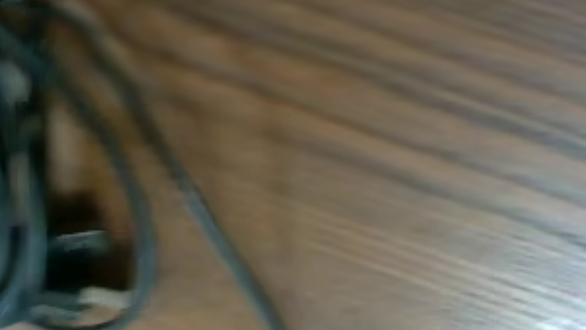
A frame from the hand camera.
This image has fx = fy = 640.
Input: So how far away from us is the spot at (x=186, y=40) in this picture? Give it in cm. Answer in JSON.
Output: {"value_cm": 15.1}
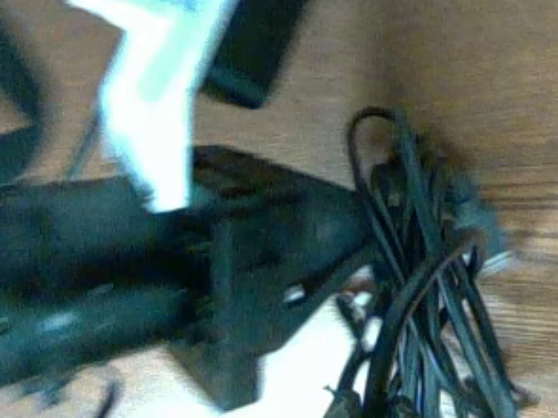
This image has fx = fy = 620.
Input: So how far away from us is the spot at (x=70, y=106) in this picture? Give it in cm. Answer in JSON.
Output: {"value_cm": 42.8}
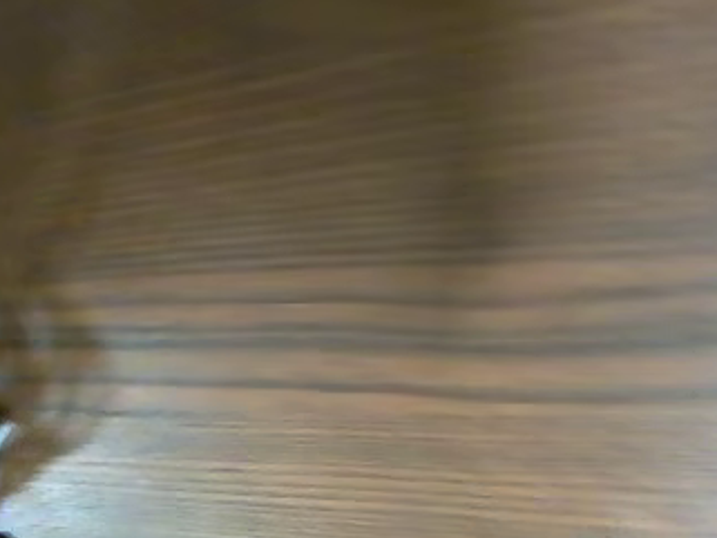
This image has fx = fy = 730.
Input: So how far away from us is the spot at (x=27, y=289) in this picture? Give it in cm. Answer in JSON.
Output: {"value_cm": 18.0}
